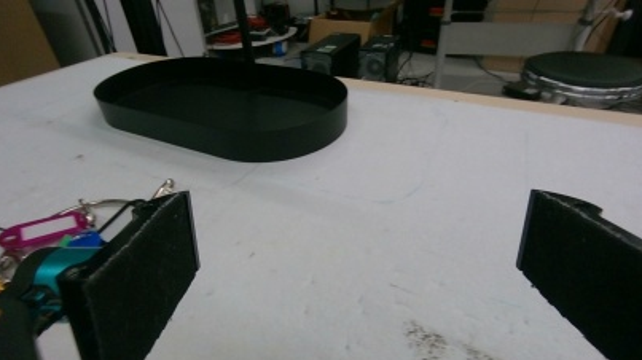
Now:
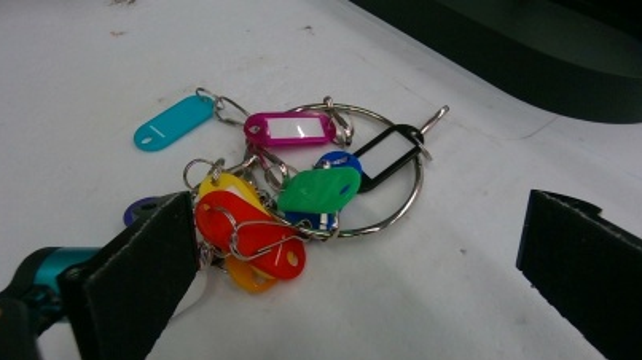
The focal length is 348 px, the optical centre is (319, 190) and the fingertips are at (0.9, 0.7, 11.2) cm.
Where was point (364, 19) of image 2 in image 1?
[128, 139]
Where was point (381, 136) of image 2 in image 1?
[119, 212]
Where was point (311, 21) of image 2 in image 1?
[83, 151]
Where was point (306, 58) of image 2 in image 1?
[74, 177]
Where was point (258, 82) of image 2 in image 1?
[27, 206]
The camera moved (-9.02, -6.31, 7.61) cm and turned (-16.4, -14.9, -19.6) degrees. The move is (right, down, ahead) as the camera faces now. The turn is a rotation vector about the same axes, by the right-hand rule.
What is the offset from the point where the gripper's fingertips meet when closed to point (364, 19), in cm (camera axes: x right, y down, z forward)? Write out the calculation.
Same point in image 1: (128, 139)
Lens distortion: small
Corrected for the turn = (128, 139) rotated by (16.4, 14.9, 19.6) degrees = (263, -7)
Parallax in x = 263 − 364 = -101 px
Pixels from centre = 263 − 319 = -56 px
Depth = (focal length × move right − pixels from centre × move ahead) / parallax = (348 × (-9.02) − (-56) × 7.61) / (-101) = (-3138.96 − (-426.16)) / (-101) = -2712.8 / (-101) = 26.9 cm
Right of the camera = (x − centre x) × depth / focal length = (364 − 319) × 26.9 / 348 = 3.5 cm
Down from the camera = (y − centre y) × depth / focal length = (19 − 190) × 26.9 / 348 = -13.2 cm
Offset = (right, down, depth) − fingertips = (3.5, -13.2, 26.9) − (0.9, 0.7, 11.2) = (2.6, -13.9, 15.7) cm
Between the fingers? no
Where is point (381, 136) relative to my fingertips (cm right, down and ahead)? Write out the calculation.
Same point in image 1: (119, 212)
Lens distortion: small
Corrected for the turn = (119, 212) rotated by (16.4, 14.9, 19.6) degrees = (239, 65)
Parallax in x = 239 − 381 = -142 px
Pixels from centre = 239 − 319 = -80 px
Depth = (focal length × move right − pixels from centre × move ahead) / parallax = (348 × (-9.02) − (-80) × 7.61) / (-142) = (-3138.96 − (-608.8)) / (-142) = -2530.16 / (-142) = 17.8 cm
Right of the camera = (x − centre x) × depth / focal length = (381 − 319) × 17.8 / 348 = 3.2 cm
Down from the camera = (y − centre y) × depth / focal length = (136 − 190) × 17.8 / 348 = -2.8 cm
Offset = (right, down, depth) − fingertips = (3.2, -2.8, 17.8) − (0.9, 0.7, 11.2) = (2.3, -3.5, 6.6) cm
Between the fingers? no
